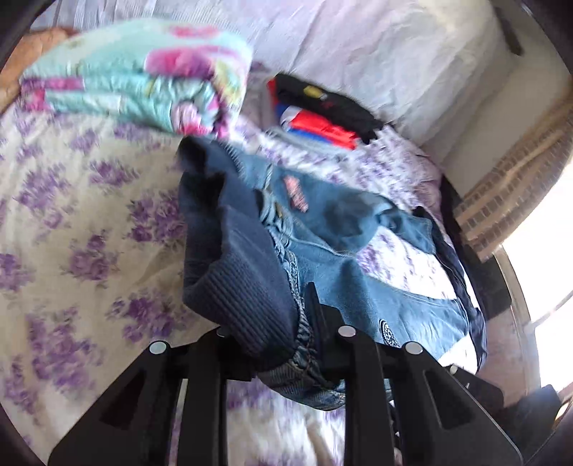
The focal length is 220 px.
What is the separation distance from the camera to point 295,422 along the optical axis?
5.60 inches

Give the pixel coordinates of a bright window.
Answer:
[537,272]

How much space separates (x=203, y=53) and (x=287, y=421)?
0.444 meters

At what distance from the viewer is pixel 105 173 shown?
6.78 inches

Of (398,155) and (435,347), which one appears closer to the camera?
(435,347)

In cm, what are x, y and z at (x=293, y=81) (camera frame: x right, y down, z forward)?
(2.0, -34.1, 40.2)

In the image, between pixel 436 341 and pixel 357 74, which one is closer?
pixel 436 341

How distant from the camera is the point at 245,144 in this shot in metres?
0.340

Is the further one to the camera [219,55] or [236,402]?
[219,55]

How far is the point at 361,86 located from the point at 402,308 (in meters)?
0.665

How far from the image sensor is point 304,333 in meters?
0.092

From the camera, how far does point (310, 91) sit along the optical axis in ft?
1.292

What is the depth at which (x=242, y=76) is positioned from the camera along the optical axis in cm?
29.0

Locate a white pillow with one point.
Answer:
[394, 53]

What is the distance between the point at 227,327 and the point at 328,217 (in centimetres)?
23.1

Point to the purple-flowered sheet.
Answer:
[72,214]

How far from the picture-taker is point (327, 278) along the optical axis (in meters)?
0.228

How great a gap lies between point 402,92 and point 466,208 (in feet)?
1.798

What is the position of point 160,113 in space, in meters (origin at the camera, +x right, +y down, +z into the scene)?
(-0.168, -0.165, 0.230)

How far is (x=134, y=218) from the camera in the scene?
0.567ft
